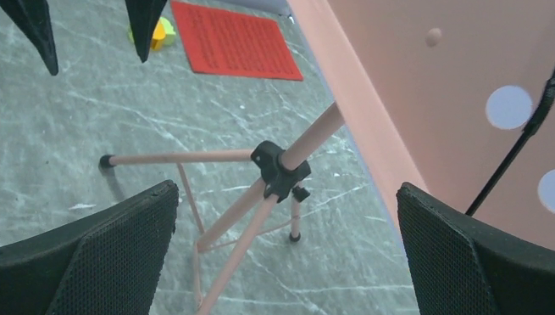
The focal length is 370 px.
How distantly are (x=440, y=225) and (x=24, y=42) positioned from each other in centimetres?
70.5

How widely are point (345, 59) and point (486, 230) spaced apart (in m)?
0.152

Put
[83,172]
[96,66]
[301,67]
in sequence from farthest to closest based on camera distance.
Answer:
[301,67], [96,66], [83,172]

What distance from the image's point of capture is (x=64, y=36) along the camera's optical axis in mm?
646

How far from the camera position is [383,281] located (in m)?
0.727

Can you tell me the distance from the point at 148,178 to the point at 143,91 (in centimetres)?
17.2

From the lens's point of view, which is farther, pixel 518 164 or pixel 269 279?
pixel 269 279

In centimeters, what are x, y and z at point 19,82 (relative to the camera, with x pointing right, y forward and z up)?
(-38.8, 56.7, 11.2)

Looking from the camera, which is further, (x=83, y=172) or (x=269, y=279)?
(x=269, y=279)

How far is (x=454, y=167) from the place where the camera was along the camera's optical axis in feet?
0.598

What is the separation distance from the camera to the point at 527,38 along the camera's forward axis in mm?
153

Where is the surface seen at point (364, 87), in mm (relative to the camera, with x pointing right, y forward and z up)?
(52, 216, 42)

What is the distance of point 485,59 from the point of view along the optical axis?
167mm

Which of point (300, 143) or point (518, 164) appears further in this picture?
point (300, 143)

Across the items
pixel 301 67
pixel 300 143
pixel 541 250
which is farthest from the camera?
pixel 301 67

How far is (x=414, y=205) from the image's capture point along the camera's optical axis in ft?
0.411

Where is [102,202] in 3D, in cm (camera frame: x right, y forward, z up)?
(-24.8, 54.0, -6.4)

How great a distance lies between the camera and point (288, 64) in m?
0.932

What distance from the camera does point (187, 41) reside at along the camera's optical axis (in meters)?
0.791

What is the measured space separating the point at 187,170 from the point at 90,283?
0.545m

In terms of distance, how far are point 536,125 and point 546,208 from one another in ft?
0.119

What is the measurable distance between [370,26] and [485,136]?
0.094 metres

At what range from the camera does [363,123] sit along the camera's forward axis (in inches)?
7.87
